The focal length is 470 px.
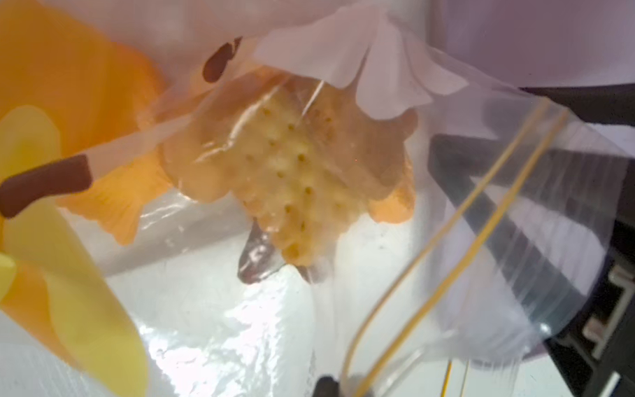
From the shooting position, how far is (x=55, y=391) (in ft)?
0.63

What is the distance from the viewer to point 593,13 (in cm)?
19.4

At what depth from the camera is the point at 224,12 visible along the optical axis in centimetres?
15.8

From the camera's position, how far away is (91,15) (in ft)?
0.49

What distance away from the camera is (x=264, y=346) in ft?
0.69

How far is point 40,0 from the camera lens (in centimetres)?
14.3
